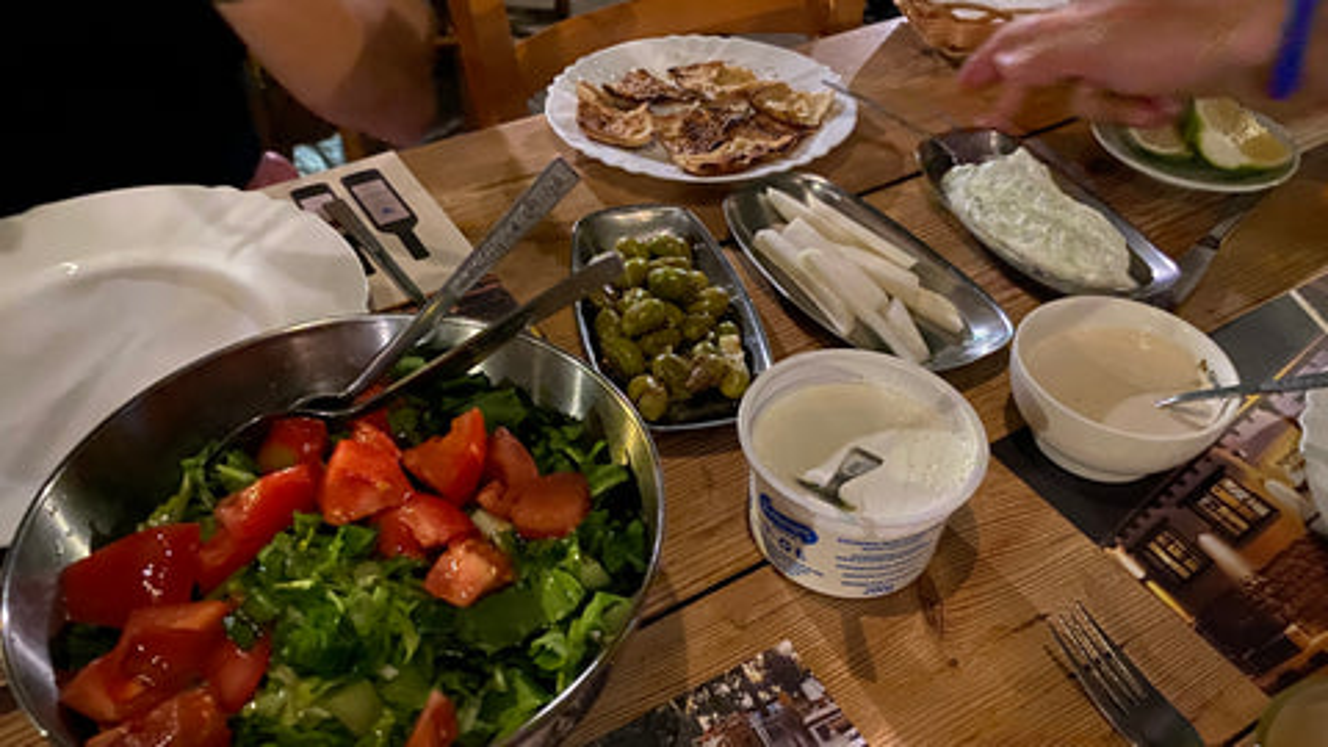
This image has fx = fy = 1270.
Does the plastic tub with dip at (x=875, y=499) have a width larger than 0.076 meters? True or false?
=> true
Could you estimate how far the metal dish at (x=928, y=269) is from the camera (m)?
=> It's about 0.707 meters away.
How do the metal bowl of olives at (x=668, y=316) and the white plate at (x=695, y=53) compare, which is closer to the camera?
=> That would be the metal bowl of olives.
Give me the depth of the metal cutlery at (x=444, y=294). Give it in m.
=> Depth: 0.545 meters.
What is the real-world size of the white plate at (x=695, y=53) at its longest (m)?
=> I make the white plate at (x=695, y=53) about 0.213 meters.
